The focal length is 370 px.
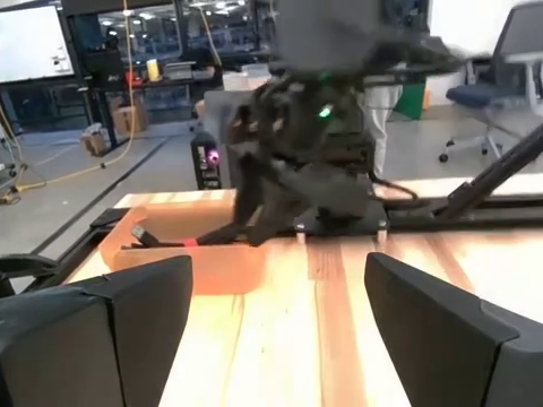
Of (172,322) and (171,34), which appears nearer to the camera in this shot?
(172,322)

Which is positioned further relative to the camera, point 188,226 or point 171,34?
point 171,34

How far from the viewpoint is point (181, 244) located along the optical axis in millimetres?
414

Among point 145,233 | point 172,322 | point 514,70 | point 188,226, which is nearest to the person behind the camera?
point 172,322

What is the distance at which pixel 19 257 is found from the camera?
1.417ft

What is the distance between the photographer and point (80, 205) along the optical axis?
274.1 cm

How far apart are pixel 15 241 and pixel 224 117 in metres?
2.612

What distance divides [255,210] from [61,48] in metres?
4.899

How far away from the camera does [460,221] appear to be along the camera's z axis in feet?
1.662

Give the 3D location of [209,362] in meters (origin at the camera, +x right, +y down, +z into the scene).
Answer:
(-0.057, 0.145, 0.327)

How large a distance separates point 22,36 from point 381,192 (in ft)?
16.526

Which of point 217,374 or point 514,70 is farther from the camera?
point 514,70

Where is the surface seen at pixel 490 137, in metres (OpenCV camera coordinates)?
(1.801, -0.546, 3.162)

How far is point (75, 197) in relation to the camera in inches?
114.32

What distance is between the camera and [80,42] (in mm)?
4033

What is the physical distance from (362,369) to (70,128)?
495.2 centimetres

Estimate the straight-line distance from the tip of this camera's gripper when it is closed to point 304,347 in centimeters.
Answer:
25.6

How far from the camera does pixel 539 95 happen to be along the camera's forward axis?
2790 millimetres

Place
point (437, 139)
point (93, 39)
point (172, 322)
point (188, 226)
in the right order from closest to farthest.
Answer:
point (172, 322), point (188, 226), point (437, 139), point (93, 39)

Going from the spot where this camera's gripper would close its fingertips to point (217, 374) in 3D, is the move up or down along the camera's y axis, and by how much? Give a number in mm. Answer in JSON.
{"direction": "down", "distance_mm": 130}

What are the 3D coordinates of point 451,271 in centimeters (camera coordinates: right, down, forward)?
(20.3, 7.8, 42.8)

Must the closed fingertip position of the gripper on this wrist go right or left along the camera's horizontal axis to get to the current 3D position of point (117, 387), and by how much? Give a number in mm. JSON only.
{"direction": "left", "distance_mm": 26}

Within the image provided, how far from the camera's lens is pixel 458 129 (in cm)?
379.6

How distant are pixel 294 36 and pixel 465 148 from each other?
351.7 centimetres

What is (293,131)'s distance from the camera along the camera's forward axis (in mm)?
299

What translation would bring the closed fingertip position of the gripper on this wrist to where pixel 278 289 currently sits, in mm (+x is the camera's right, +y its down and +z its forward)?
(6, 79, 309)

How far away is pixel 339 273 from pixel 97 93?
4.121m
